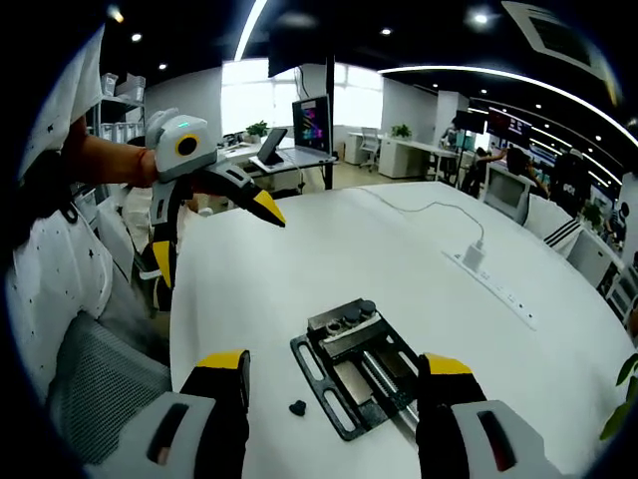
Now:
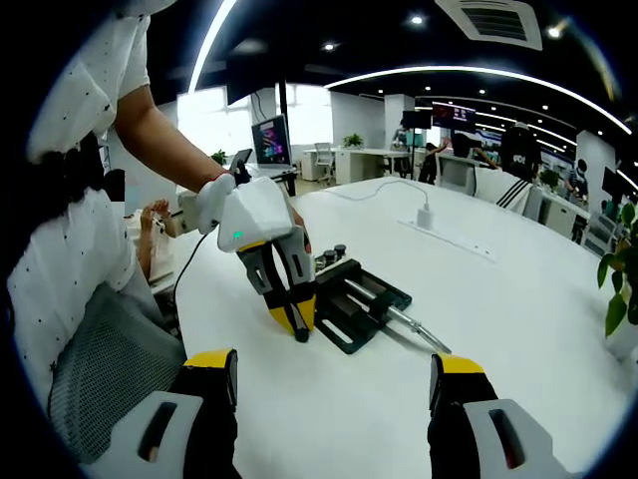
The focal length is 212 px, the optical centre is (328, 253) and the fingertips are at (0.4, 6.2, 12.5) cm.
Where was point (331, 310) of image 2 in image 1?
[338, 385]
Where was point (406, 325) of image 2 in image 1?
[414, 421]
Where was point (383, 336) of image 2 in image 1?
[390, 426]
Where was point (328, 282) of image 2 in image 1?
[341, 355]
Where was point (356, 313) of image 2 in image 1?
[364, 403]
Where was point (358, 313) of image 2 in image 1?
[366, 403]
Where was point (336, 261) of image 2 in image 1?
[358, 325]
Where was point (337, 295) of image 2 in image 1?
[349, 371]
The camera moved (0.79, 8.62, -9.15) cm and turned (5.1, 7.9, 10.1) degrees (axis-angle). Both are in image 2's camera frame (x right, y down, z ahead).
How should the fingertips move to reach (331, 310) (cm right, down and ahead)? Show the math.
Match in image 1: (338, 385)
Lens distortion: too large to triangulate
Estimated depth ≈ 28.5 cm
Right of the camera ≈ 0.4 cm
Down from the camera ≈ 7.9 cm
From the fingertips = (right, down, depth) − fingertips = (0.4, 7.9, 28.5) − (0.4, 6.2, 12.5) = (0.0, 1.7, 16.0) cm
Between the fingers? no
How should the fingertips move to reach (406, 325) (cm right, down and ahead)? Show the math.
Match in image 1: (414, 421)
Lens distortion: too large to triangulate
Estimated depth ≈ 23.2 cm
Right of the camera ≈ 9.3 cm
Down from the camera ≈ 8.6 cm
From the fingertips = (right, down, depth) − fingertips = (9.3, 8.6, 23.2) − (0.4, 6.2, 12.5) = (8.9, 2.4, 10.7) cm
Between the fingers? no
